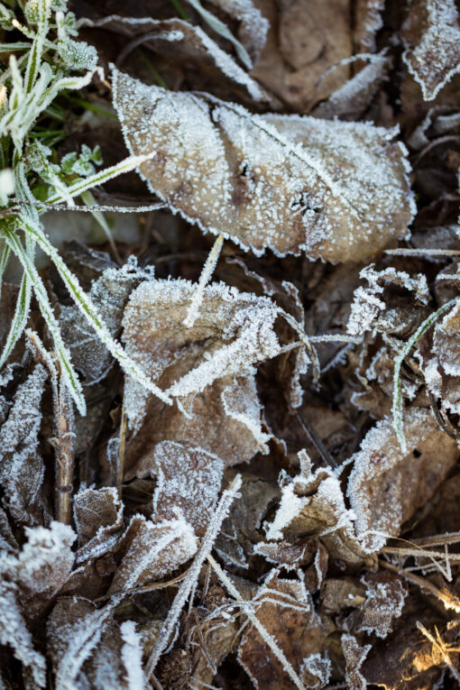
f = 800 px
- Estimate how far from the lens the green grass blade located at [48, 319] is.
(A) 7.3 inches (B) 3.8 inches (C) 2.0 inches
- A
